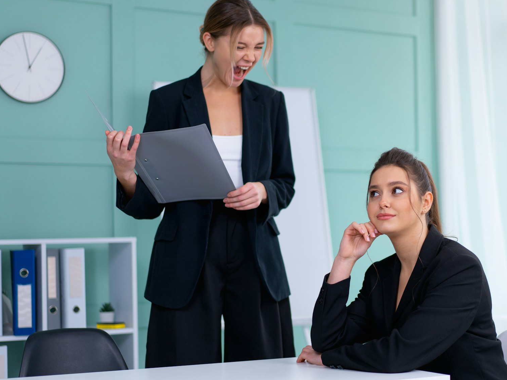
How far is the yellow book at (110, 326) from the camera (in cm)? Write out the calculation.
Opposite edges: (96, 326), (125, 325)
Real size ≈ 10.6 cm
Size in the image = √((125 - 96)² + (326 - 325)²) = 29 px
Focal length ≈ 1500 px
Distance = focal length × real size / size in the image = 1500 × 10.6 / 29 = 548.3 cm
